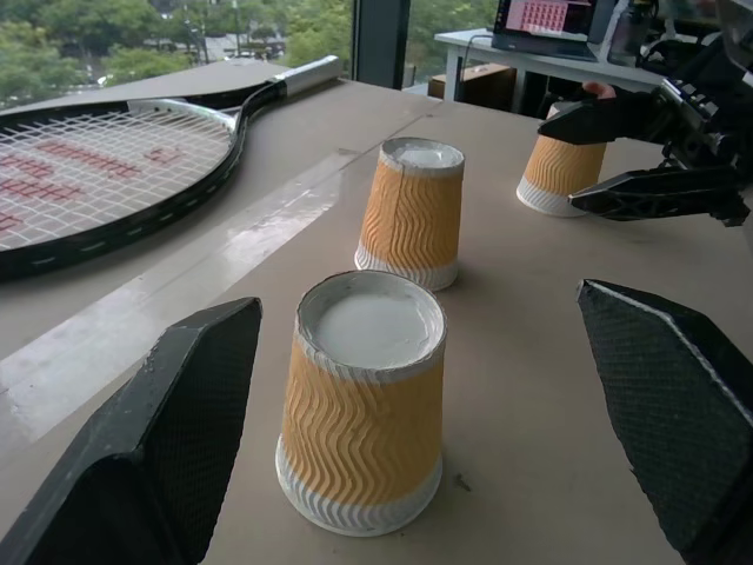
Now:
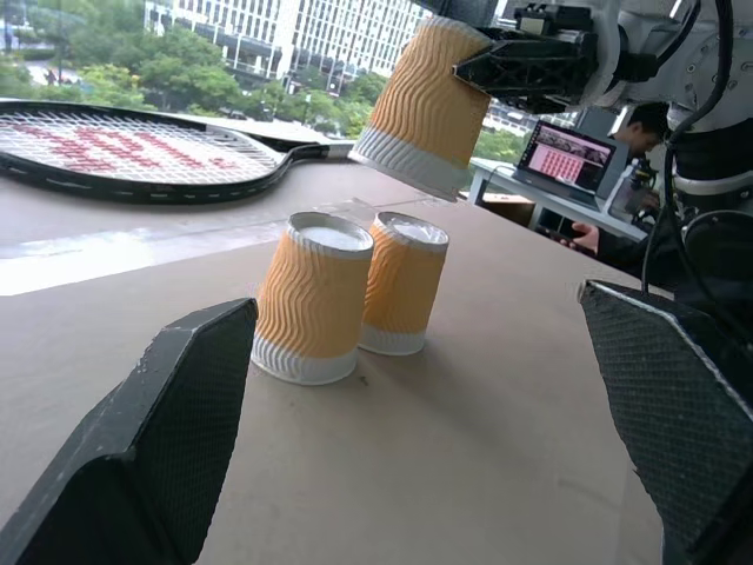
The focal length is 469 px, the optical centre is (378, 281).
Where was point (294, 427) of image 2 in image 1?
out of view
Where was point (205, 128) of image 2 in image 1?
[127, 107]
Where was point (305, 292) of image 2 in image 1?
[360, 435]
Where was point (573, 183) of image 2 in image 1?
[560, 32]
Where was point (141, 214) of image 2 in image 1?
[79, 287]
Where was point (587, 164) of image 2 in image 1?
[572, 6]
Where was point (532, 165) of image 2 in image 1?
[509, 24]
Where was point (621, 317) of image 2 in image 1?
on the gripper
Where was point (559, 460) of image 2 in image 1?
out of view
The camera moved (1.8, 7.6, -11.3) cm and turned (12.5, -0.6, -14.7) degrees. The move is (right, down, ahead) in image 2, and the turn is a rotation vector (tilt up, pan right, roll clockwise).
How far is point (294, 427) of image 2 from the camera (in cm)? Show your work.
Same point in image 1: out of view, so can't triangulate
Depth by eye ≈ 23.3 cm
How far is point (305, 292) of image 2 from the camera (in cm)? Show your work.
Same point in image 1: (360, 435)
Lens distortion: small
Corrected for the turn = (360, 435) rotated by (-12.5, 0.6, 14.7) degrees = (307, 547)
Parallax in y = 547 - 292 = 255 px
Pixels from centre = 547 - 281 = 266 px
Depth = (focal length × move down - pixels from centre × move ahead) / parallax = (469 × 7.6 - 266 × (-11.3)) / 255 = (3564.4 - (-3005.8)) / 255 = 6570.2 / 255 = 25.8 cm
